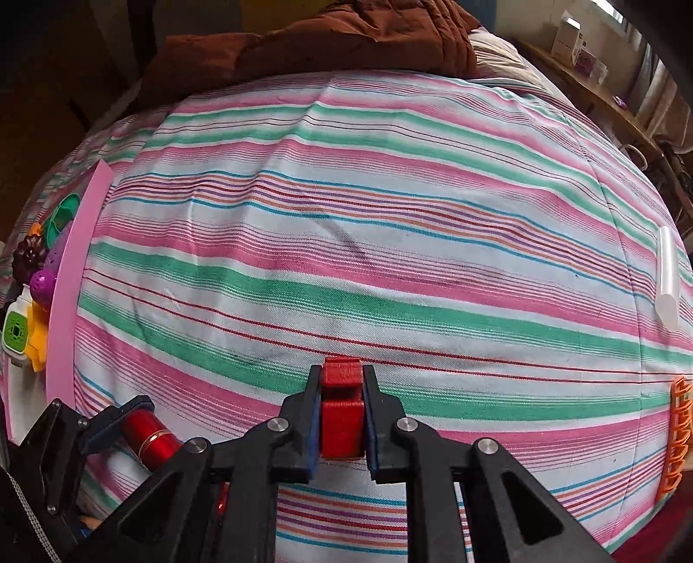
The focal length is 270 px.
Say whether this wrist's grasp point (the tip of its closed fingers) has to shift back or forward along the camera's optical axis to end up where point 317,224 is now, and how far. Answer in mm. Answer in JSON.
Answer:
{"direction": "forward", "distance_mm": 25}

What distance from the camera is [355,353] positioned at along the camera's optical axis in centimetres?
12.7

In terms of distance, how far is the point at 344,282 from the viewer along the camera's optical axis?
0.141m

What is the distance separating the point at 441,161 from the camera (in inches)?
6.74

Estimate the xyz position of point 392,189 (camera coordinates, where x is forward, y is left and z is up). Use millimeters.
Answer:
(163, -34, 75)

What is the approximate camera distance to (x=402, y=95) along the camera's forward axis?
0.677ft

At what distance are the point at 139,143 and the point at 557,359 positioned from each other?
1.538 ft

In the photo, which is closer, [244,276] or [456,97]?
[244,276]

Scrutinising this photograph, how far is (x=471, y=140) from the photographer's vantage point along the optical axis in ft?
0.593

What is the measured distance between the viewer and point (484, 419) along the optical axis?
0.366 ft

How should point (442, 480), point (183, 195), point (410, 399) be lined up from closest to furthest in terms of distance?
1. point (442, 480)
2. point (410, 399)
3. point (183, 195)

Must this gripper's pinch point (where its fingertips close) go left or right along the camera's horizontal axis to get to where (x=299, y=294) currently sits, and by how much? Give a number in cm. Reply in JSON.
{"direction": "left", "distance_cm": 2.3}

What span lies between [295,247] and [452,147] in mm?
154

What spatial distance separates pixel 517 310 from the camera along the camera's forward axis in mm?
130

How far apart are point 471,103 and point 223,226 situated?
275 mm

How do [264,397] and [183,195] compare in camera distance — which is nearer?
[264,397]

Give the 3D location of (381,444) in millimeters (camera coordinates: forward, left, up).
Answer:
(73, -12, -43)

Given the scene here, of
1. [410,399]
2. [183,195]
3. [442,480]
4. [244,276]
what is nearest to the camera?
[442,480]

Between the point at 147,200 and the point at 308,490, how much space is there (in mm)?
241

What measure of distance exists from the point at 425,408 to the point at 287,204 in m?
0.144

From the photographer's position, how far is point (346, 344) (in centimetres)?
12.9

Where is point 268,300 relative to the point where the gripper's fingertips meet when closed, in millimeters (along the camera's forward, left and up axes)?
(9, 39, 37)

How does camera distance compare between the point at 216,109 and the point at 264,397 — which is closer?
the point at 264,397

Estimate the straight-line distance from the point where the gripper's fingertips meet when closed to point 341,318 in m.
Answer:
0.029

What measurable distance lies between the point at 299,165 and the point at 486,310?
0.157m

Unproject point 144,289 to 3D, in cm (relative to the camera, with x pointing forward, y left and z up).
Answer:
(14.2, 13.0, 0.8)

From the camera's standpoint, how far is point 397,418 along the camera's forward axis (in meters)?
0.085
